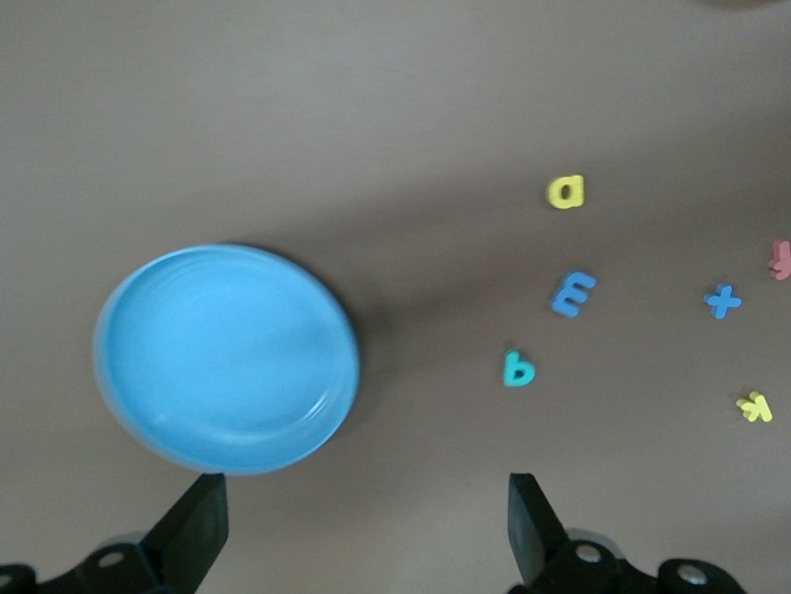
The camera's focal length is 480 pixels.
**The blue plate at (226, 359): nearer than 100 mm to the end effector's fingertips? Answer yes or no.**
No.

